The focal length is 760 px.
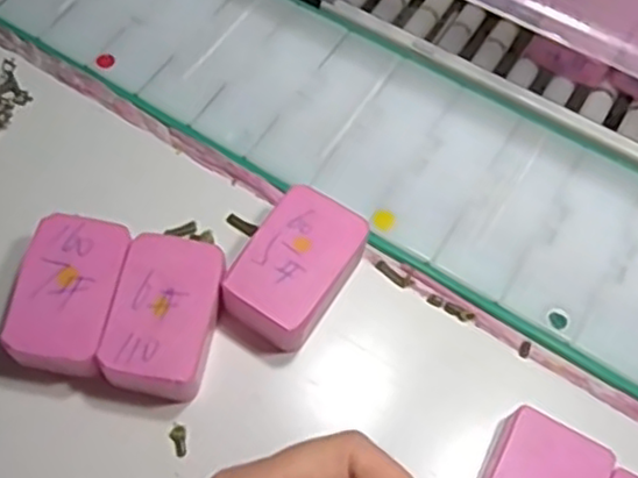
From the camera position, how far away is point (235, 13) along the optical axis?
46.1cm

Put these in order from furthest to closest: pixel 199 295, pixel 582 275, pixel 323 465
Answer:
pixel 582 275 → pixel 199 295 → pixel 323 465

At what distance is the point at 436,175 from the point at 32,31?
0.839 feet

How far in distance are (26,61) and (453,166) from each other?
25.6cm

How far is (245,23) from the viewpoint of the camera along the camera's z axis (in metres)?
0.458

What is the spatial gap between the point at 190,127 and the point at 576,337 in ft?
0.758

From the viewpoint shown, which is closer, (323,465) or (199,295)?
(323,465)

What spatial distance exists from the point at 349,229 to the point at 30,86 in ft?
0.695

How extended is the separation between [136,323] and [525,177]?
0.223 meters

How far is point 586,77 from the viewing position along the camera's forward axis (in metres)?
0.456

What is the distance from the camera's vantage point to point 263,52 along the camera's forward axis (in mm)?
450

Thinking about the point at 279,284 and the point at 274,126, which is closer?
the point at 279,284

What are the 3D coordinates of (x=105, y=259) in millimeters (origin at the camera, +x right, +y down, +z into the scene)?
(-102, 10, 357)

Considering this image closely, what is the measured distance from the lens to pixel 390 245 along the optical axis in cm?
39.7

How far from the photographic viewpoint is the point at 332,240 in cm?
37.0

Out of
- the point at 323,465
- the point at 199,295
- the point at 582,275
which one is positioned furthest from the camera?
the point at 582,275

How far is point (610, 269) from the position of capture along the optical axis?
0.400 m

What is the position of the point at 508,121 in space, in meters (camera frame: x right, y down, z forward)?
(0.107, -0.067, 0.437)

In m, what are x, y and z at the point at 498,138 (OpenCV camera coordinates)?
(0.100, -0.056, 0.431)

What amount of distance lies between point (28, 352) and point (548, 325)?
0.248 m

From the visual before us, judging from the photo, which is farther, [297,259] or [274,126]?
[274,126]

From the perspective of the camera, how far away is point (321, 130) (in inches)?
16.76

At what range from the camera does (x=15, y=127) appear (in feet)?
1.391
